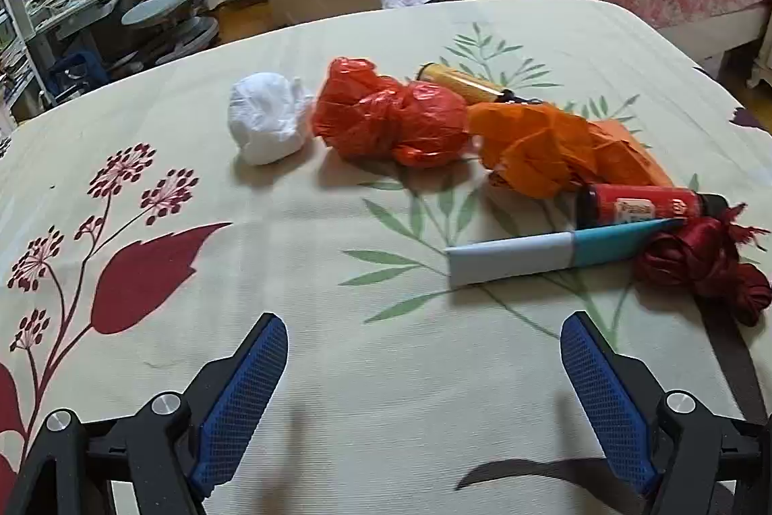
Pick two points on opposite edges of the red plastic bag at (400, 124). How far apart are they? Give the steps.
True size ≈ 7.0 cm
Opposite edges: (318, 96), (464, 147)
Apparent size = √((464 - 318)² + (147 - 96)²) = 155 px
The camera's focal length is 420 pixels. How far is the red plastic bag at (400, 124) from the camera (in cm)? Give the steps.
Distance from the camera = focal length · true size / apparent size = 420 · 7.0 / 155 = 19.0 cm
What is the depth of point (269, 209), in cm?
18.4
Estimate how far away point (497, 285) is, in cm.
15.0
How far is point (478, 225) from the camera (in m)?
0.171
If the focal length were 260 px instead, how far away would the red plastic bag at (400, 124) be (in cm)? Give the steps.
Distance from the camera = focal length · true size / apparent size = 260 · 7.0 / 155 = 11.7 cm
